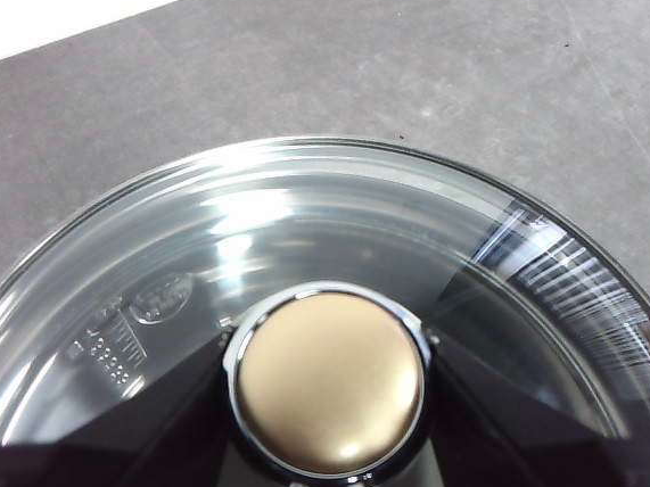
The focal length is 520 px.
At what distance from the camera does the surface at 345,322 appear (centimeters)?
10.5 cm
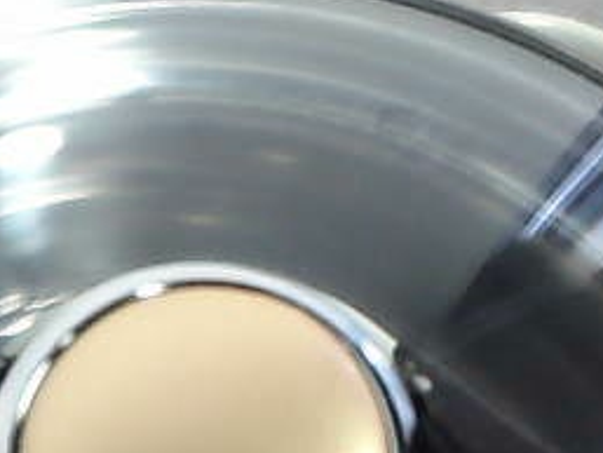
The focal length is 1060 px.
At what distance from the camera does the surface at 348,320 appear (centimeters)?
11.0 cm
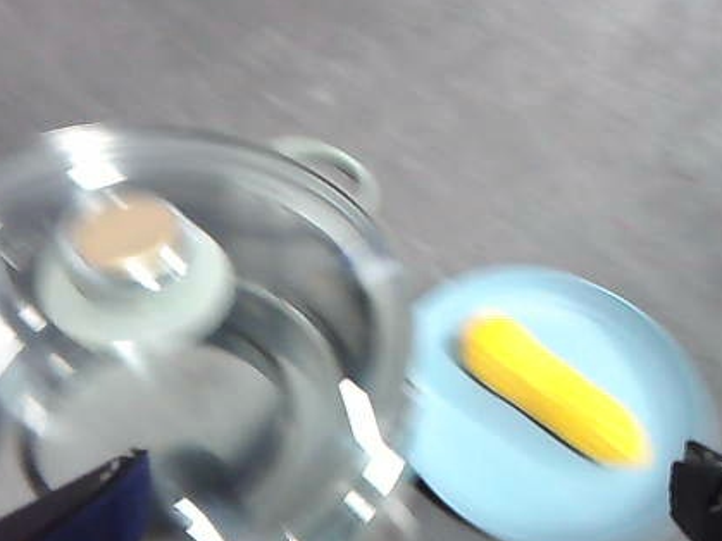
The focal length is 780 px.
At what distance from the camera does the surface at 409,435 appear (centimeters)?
34.9 cm
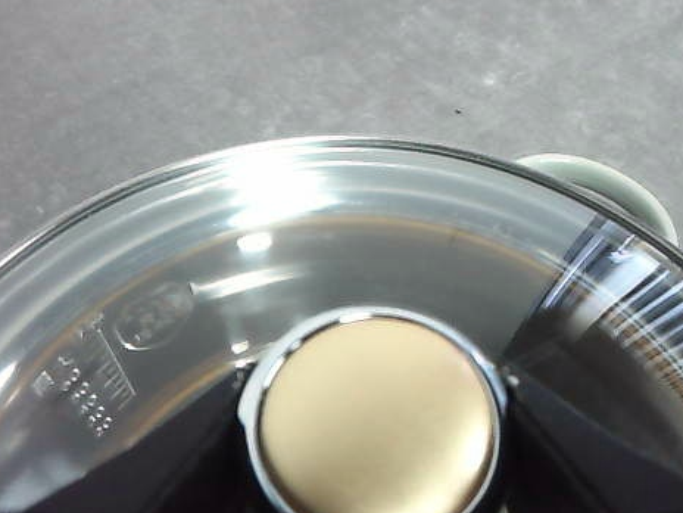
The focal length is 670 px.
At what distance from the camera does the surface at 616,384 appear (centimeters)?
15.6 cm
